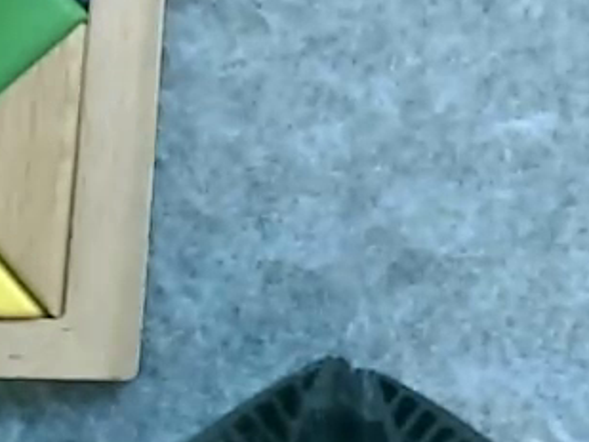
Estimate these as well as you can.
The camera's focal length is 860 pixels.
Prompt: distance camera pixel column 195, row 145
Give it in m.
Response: Maybe 0.15 meters.

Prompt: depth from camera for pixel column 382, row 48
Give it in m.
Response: I'd say 0.15 meters.

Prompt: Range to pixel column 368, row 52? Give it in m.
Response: The depth is 0.15 meters.

